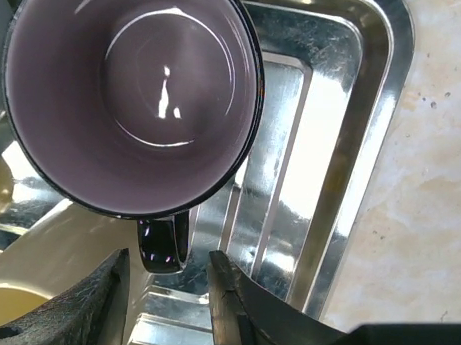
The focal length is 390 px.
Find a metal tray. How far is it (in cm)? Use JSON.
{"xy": [333, 25], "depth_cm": 18.9}
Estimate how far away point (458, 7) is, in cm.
18.1
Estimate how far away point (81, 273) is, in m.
0.168
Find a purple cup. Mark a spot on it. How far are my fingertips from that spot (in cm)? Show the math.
Where the fingertips would meet: pixel (169, 256), depth ≈ 14.9 cm
Purple cup: pixel (86, 42), depth ≈ 15.6 cm
Ahead = object depth − fingertip depth = 15.6 − 14.9 = 0.7 cm
Right of the fingertips ≈ -3.3 cm
Down from the fingertips ≈ -8.5 cm
Distance = √(ahead² + right² + down²) = √(0.7² + (-3.3)² + (-8.5)²) = 9.1 cm
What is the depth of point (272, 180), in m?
0.220
